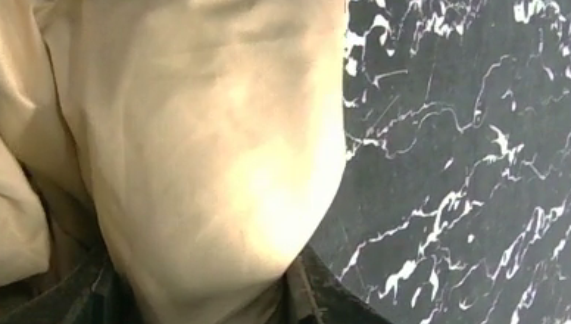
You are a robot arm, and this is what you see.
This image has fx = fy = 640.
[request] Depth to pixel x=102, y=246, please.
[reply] Roughly 12.7 centimeters
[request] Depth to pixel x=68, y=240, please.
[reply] Roughly 12.2 centimeters
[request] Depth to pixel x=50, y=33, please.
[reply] Roughly 11.5 centimeters
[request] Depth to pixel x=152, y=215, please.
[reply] Roughly 10.8 centimeters
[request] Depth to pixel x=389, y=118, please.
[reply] Roughly 27.6 centimeters
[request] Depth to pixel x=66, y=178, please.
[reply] Roughly 11.8 centimeters
